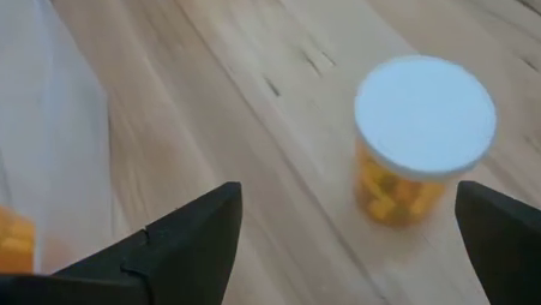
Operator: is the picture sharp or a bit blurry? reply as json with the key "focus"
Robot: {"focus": "a bit blurry"}
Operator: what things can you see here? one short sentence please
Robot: an orange pill bottle with a white lid on a wooden surface, black gripper fingers, and something whitish and see-through with orange in it at the left edge.
Operator: How far apart are the bottle near (422, 133) and the spot at (41, 81) in real space, point to point?
Robot: roughly 21.8 cm
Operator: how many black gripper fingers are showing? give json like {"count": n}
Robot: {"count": 2}
